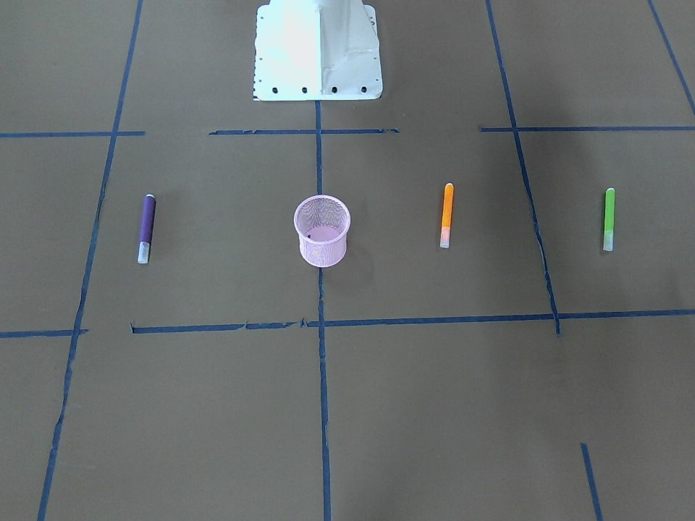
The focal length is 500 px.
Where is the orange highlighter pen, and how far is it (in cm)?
(447, 215), 92.1 cm
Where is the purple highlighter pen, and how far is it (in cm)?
(149, 208), 90.1 cm
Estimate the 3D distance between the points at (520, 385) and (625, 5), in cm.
97.2
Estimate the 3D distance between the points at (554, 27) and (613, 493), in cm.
97.4
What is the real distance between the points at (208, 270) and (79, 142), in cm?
38.2
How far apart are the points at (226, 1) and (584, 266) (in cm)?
95.3
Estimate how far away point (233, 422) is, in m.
0.765
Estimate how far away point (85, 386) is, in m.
0.780
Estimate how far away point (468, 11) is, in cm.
115.0
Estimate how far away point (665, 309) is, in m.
0.878
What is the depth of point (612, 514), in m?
0.732
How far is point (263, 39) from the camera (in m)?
1.035
